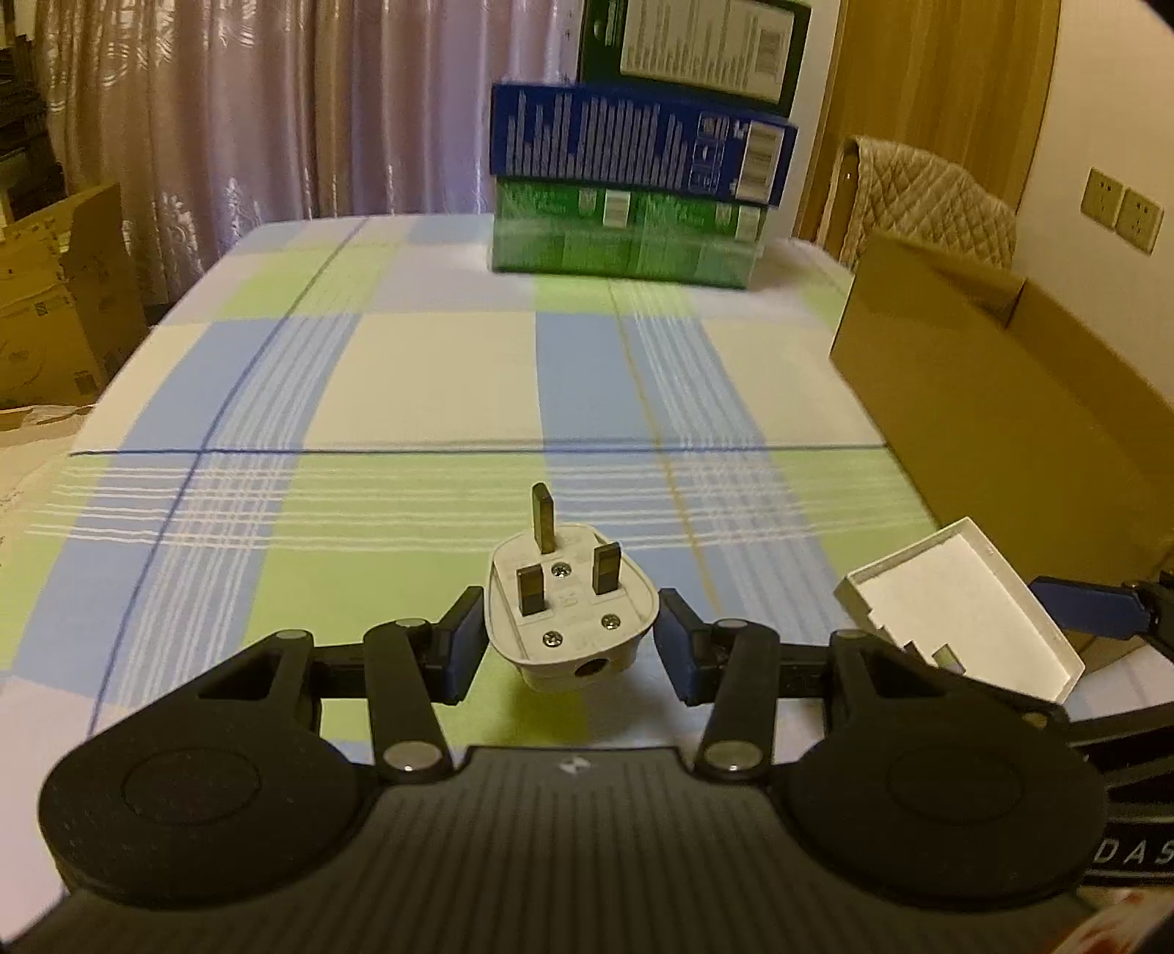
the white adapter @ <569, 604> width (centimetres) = 5.0
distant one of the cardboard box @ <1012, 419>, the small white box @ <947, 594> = cardboard box
